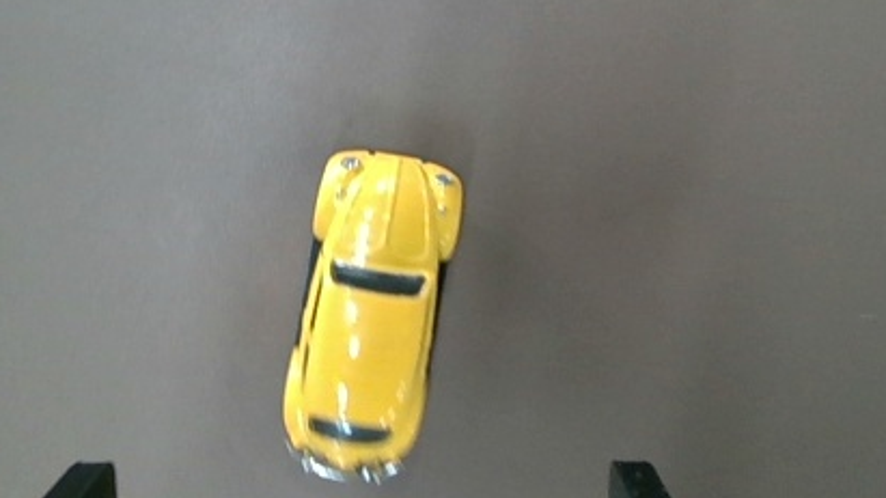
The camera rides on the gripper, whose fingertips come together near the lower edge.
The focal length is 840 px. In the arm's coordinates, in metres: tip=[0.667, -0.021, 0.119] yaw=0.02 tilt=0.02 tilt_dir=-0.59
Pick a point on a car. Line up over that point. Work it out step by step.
Car: at (367, 313)
Where the gripper would land: (380, 335)
Offset right in the picture ≈ -0.004 m
Offset up in the picture ≈ 0.007 m
Picture right, in the arm's axes = (cos(yaw), sin(yaw)) = (cos(0.02), sin(0.02)) = (1.000, 0.020)
Picture up, in the arm's axes = (-sin(yaw), cos(yaw)) = (-0.020, 1.000)
Move = offset right * picture right + offset up * picture up = -0.004 * (1.000, 0.020) + 0.007 * (-0.020, 1.000) = (-0.004, 0.007) m
Goal = tip + move = (0.667, -0.021) + (-0.004, 0.007) = (0.663, -0.014) m
Length of the move = sqrt((-0.004)^2 + 0.007^2) = 0.008 m
Lined up before the move (within 0.02 m)? 0.008 < 0.02, so yes
